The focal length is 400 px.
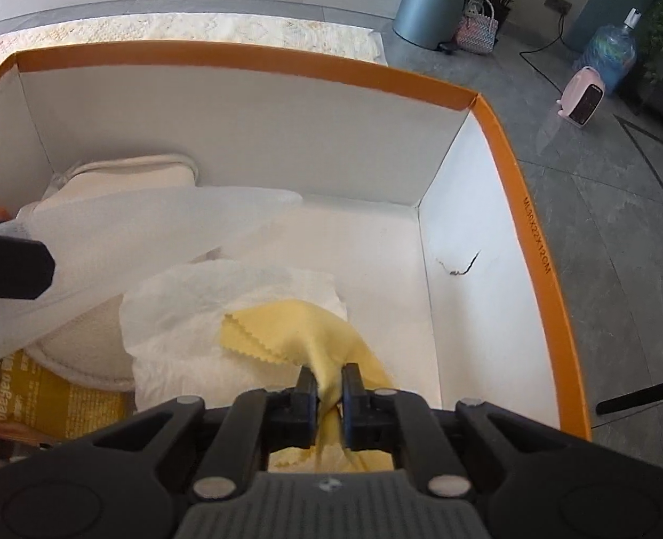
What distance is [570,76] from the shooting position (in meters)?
1.651

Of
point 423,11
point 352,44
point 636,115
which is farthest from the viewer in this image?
point 636,115

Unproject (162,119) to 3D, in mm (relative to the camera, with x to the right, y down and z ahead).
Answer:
(-101, -90, 213)

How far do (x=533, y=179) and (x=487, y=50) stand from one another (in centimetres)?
75.3

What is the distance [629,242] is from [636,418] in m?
0.597

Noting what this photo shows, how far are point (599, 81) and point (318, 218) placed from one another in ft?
5.143

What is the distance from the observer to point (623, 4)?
4.483 feet

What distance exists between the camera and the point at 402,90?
0.205 m

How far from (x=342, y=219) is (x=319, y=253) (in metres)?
0.034

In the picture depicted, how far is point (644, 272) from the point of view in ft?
3.256

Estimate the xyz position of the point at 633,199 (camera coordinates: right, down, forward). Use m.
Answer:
(1.149, -0.272, 1.187)

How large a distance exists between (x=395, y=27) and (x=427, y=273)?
1492 millimetres

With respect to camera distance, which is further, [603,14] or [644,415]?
[603,14]

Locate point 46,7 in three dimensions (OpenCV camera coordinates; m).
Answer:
(-1.218, -1.123, 1.090)

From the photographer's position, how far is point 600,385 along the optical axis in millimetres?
755

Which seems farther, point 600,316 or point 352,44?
point 600,316

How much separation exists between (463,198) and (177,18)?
1.392 ft

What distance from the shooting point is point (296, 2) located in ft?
4.438

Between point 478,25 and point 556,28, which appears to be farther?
point 556,28

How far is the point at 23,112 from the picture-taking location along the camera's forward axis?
18.2cm

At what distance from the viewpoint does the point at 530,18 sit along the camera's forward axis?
160.4 centimetres

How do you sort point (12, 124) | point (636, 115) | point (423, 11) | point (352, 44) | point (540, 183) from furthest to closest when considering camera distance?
1. point (636, 115)
2. point (423, 11)
3. point (540, 183)
4. point (352, 44)
5. point (12, 124)

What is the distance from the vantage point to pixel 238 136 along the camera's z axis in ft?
0.754
